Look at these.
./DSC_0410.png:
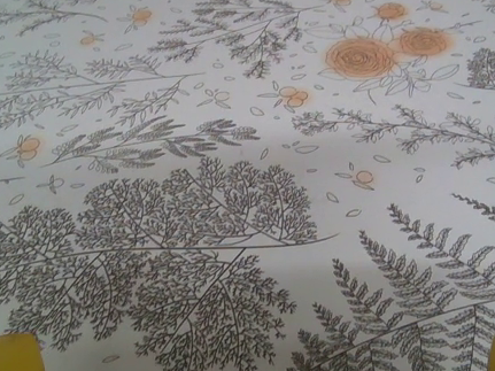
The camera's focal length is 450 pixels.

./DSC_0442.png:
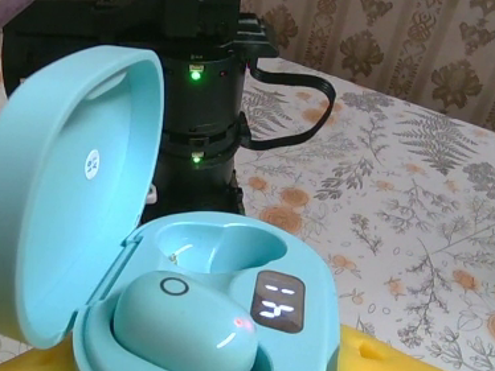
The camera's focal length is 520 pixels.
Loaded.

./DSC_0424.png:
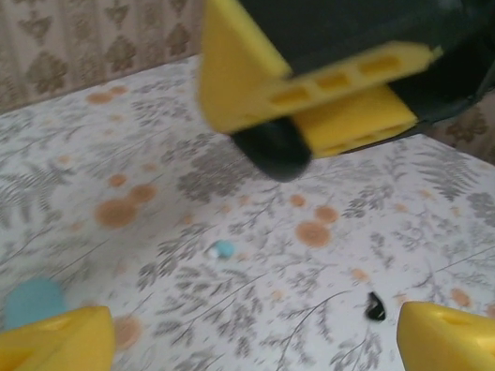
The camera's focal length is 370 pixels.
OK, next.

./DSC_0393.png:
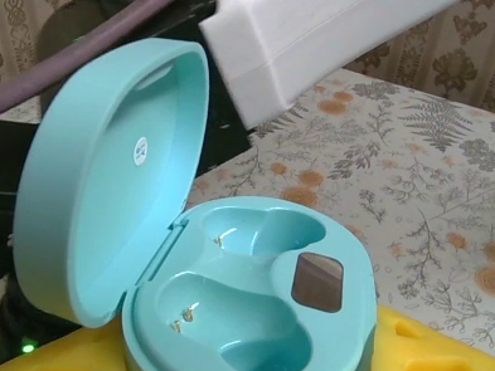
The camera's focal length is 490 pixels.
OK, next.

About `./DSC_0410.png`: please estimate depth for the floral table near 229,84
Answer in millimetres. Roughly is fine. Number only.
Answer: 260
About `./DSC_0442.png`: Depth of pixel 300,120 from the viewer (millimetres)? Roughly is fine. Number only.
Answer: 641
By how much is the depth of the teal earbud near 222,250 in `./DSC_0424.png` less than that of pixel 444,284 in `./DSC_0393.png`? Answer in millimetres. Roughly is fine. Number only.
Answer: 82
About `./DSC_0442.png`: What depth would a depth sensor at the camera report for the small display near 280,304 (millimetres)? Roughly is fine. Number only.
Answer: 85
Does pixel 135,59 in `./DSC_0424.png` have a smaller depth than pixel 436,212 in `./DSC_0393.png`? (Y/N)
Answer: N
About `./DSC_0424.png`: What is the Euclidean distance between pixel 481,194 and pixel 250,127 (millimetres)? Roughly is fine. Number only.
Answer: 521
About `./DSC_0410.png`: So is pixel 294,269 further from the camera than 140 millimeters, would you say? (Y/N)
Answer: Y
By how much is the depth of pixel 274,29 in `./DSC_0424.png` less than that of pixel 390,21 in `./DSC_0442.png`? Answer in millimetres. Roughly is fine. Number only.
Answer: 671
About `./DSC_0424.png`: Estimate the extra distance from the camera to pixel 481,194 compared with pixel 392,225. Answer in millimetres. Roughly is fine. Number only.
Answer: 74
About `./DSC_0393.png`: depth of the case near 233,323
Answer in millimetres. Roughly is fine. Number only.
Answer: 82
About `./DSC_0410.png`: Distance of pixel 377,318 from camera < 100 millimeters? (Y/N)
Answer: N
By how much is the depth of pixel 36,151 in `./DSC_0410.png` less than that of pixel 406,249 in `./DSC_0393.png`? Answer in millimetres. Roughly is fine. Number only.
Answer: 242
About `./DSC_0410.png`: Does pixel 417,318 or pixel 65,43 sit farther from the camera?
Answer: pixel 65,43
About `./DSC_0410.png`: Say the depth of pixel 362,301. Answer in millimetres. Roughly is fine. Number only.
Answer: 169
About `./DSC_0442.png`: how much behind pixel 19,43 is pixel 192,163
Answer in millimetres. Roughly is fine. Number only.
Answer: 51
